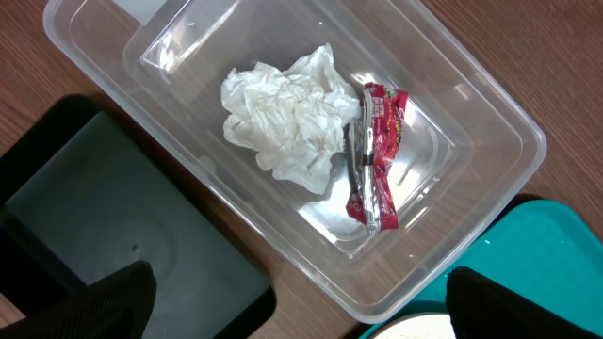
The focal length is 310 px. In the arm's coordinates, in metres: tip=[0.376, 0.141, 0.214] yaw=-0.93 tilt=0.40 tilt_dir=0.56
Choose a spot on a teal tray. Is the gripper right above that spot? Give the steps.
Teal tray: at (537, 253)
Going straight down, the gripper lands at: (294, 190)
Error right in the image ≈ 0.261 m
Error up in the image ≈ -0.065 m
Image right, in the arm's axes = (cos(yaw), sin(yaw)) = (cos(-0.93), sin(-0.93)) = (0.598, -0.802)
Image up, in the arm's axes = (-sin(yaw), cos(yaw)) = (0.802, 0.598)
Move = error right · image right + error up · image up = 0.261 · (0.598, -0.802) + (-0.065) · (0.802, 0.598) = (0.104, -0.248) m
New position = tip + move = (0.376, 0.141) + (0.104, -0.248) = (0.480, -0.107) m
Length of the move = √(0.104² + (-0.248)²) = 0.269 m
Lined up (within 0.02 m)? 0.269 ≥ 0.02, so no
